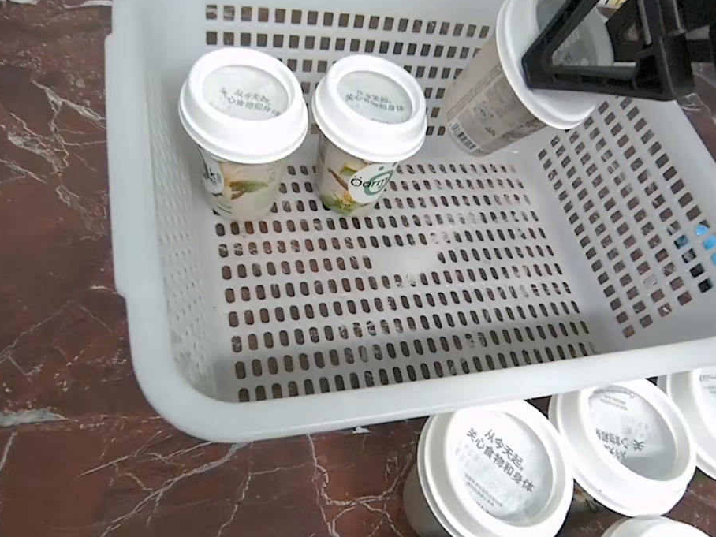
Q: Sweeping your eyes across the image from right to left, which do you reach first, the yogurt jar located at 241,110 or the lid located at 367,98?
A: the lid
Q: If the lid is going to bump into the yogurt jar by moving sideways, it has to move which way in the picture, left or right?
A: left
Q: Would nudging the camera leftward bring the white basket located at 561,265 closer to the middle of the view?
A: no
